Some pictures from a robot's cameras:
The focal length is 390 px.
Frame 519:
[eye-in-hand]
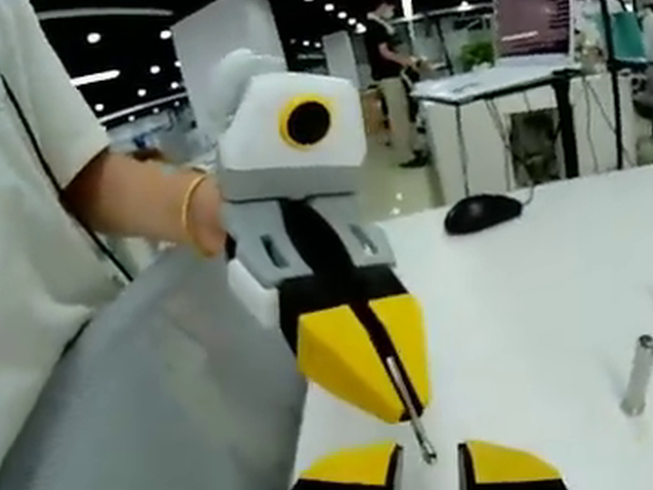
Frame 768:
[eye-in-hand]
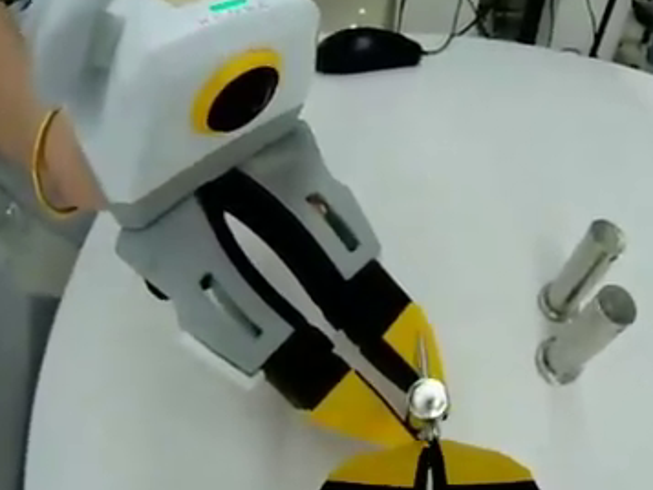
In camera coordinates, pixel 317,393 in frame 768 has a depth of 120 millimetres.
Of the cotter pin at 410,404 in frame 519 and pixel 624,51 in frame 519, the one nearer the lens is the cotter pin at 410,404 in frame 519.
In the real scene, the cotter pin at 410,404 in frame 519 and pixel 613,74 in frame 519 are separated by 1991 millimetres, point to point.
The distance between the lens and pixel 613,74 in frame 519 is 1342 millimetres.
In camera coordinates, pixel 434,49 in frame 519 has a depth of 4641 millimetres.
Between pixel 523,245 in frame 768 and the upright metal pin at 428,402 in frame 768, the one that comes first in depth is the upright metal pin at 428,402 in frame 768.
